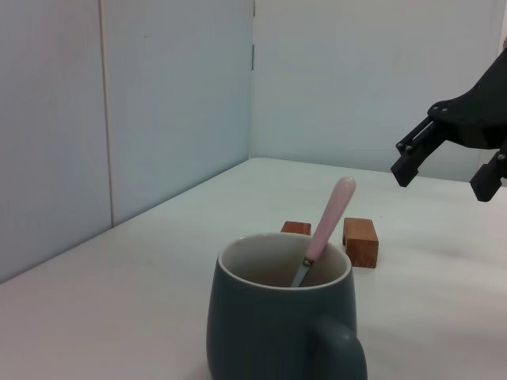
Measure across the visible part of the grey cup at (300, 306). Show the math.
Real size ≈ 8.3 cm
Endpoints: (210, 306), (355, 306)
Size in the image = 355 - 210 = 145 px
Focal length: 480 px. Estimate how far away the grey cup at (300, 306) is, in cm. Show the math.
Distance from the camera = focal length * real size / size in the image = 480 * 8.3 / 145 = 27.5 cm
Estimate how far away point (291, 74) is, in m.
0.845
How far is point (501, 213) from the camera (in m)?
0.637
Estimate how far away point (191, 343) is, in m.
0.352
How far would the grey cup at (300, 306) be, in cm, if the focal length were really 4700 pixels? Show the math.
Distance from the camera = focal length * real size / size in the image = 4700 * 8.3 / 145 = 269.0 cm
